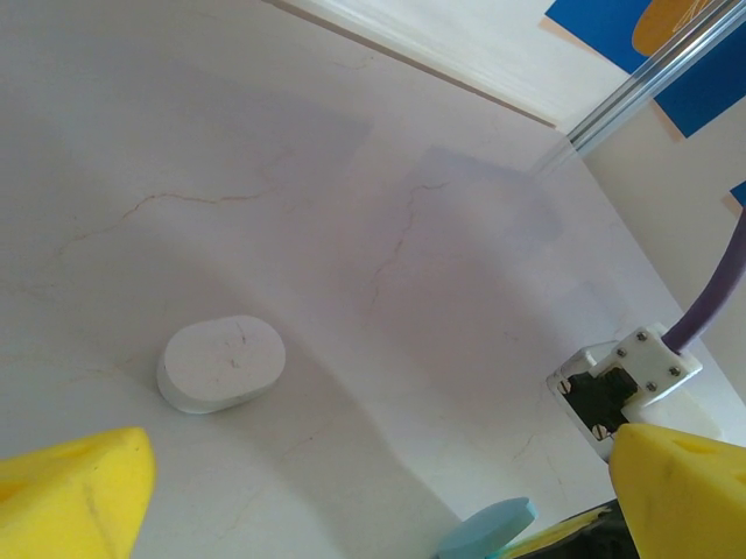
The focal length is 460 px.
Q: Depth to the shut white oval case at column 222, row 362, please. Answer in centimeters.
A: 21.0 cm.
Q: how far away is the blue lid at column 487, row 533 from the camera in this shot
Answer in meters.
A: 0.214 m.
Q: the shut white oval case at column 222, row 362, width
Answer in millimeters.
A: 42 mm.
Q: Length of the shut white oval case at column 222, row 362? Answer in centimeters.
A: 6.0 cm.
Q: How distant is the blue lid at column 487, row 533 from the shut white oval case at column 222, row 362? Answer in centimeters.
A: 14.8 cm.
